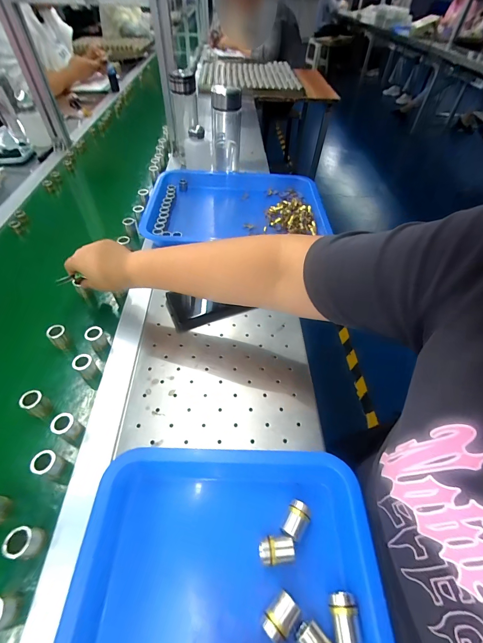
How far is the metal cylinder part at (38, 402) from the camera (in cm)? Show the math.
Opposite edges: (24, 393), (48, 417)
Real span: about 4.1 cm
Apparent span = sqrt((48 - 24)^2 + (417 - 393)^2) = 34 px
Focal length: about 290 px
Distance from the camera = focal length * real span / apparent span = 290 * 4.1 / 34 = 35.0 cm
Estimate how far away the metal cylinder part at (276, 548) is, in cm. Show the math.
Opposite edges: (258, 550), (295, 550)
Real span: about 3.5 cm
Apparent span = 295 - 258 = 37 px
Distance from the camera = focal length * real span / apparent span = 290 * 3.5 / 37 = 27.4 cm
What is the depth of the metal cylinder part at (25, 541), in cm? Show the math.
Opposite edges: (2, 543), (43, 543)
Real span: about 3.8 cm
Apparent span = 43 - 2 = 41 px
Distance from the camera = focal length * real span / apparent span = 290 * 3.8 / 41 = 26.9 cm
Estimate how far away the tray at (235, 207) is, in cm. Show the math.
Opposite edges: (139, 222), (324, 209)
Real span: about 42.2 cm
Apparent span = sqrt((324 - 139)^2 + (222 - 209)^2) = 185 px
Distance from the camera = focal length * real span / apparent span = 290 * 42.2 / 185 = 66.2 cm
